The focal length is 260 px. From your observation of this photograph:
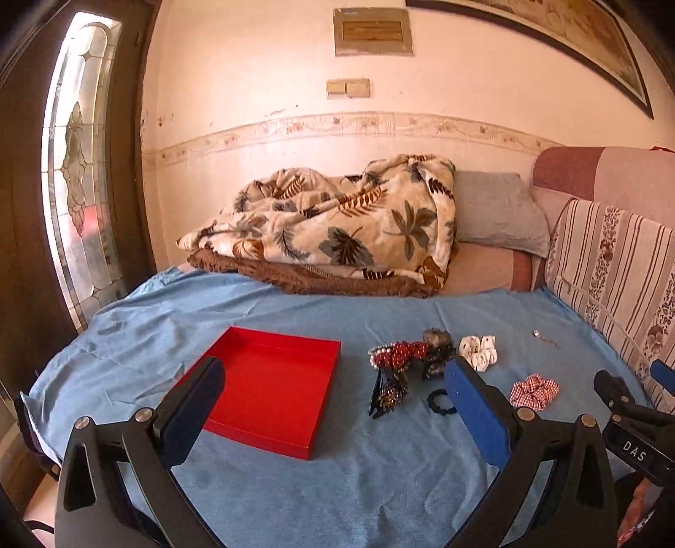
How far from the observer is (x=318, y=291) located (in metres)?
0.736

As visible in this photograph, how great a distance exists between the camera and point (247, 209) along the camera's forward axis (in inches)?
35.76

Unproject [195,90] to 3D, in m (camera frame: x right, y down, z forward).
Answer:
(-0.679, -0.935, 0.857)

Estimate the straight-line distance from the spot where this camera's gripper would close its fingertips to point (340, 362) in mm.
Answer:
355

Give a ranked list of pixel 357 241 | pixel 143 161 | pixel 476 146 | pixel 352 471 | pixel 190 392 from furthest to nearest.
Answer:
pixel 143 161, pixel 476 146, pixel 357 241, pixel 352 471, pixel 190 392

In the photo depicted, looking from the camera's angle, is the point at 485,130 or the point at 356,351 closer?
the point at 356,351

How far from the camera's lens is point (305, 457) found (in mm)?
270

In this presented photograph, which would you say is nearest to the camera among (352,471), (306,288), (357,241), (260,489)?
(260,489)

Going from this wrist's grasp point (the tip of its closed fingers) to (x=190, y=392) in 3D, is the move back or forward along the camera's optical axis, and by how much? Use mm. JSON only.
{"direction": "back", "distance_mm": 56}

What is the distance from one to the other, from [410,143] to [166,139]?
3.844 feet

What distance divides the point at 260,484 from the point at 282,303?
485 millimetres

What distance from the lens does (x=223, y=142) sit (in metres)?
0.953

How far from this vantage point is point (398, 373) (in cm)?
37.9

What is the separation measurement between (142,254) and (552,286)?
1.739 meters

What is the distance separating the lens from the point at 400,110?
32.41 inches

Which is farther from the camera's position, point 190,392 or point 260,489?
point 260,489

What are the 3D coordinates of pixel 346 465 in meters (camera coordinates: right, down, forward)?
(0.013, 0.227, 0.266)

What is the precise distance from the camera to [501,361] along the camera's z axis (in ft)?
1.395

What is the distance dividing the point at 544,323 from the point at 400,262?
17.57 inches

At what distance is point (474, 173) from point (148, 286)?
3.985ft

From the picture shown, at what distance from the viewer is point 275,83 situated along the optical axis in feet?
2.734

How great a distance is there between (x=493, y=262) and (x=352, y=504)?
2.455 feet

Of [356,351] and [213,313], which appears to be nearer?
[356,351]

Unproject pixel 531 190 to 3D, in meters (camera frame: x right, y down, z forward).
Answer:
(0.819, -0.388, 0.803)

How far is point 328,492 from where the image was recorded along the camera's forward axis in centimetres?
22.8

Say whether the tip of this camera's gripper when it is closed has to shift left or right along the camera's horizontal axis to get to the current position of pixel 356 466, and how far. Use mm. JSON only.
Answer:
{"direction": "right", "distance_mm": 26}

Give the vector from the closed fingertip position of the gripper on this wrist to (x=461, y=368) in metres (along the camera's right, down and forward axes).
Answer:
(0.049, -0.002, -0.041)
